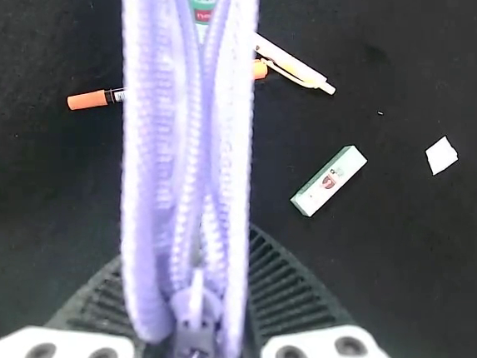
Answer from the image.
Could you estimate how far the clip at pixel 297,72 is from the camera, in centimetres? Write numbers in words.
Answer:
Twenty-eight centimetres.
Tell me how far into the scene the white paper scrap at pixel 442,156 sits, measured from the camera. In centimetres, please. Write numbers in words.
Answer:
Thirty centimetres.
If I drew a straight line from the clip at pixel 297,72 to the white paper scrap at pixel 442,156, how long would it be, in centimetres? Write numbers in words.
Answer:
Thirteen centimetres.
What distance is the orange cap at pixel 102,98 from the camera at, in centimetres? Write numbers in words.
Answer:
Twenty-seven centimetres.
